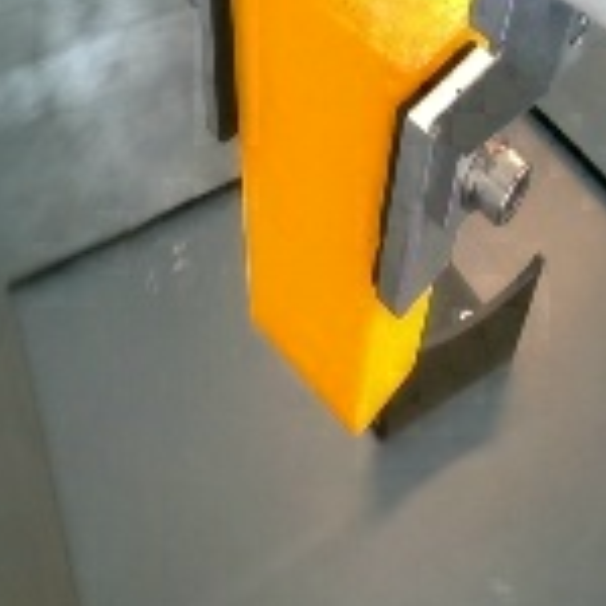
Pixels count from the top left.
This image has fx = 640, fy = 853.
1. Find the distance between pixel (397, 357) and the camera.
About 178 millimetres
2. What's the distance from my viewpoint to pixel (195, 232)?
About 533 millimetres
3. Work out how far pixel (191, 389) is from the camera's viewpoint.
About 451 millimetres
